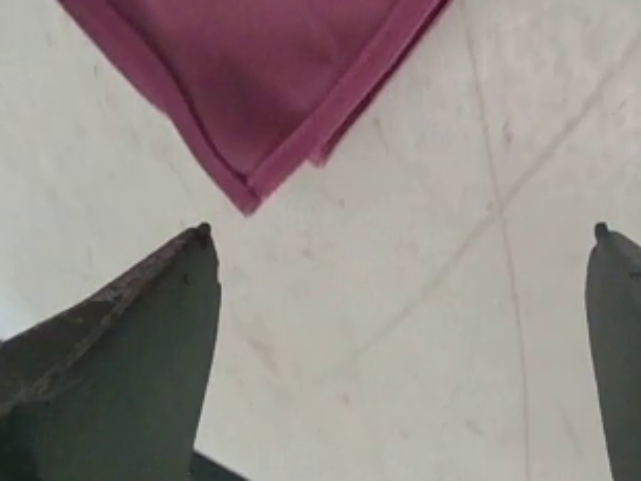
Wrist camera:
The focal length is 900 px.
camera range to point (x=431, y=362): 0.280 meters
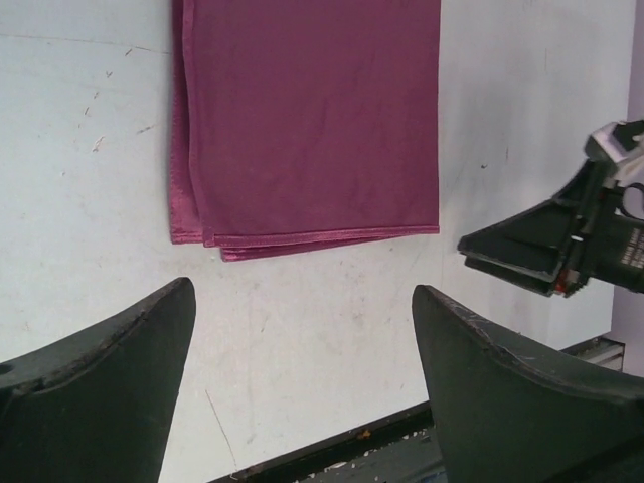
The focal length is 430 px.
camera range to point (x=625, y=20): 0.655 meters
